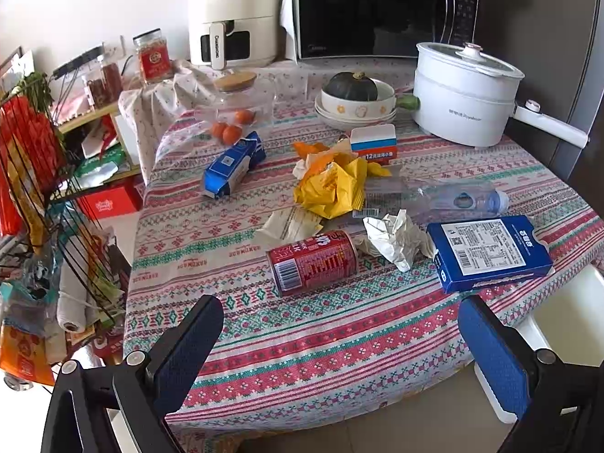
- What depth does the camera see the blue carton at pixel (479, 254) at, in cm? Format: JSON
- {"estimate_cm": 29.4}
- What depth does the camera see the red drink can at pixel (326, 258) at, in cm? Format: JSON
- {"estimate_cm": 26.7}
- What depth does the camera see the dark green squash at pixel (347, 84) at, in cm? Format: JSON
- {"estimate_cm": 47.7}
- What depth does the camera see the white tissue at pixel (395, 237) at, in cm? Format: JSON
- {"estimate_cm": 27.5}
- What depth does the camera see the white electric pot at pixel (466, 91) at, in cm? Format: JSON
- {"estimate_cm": 43.2}
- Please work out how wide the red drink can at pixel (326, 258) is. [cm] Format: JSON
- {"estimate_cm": 4.8}
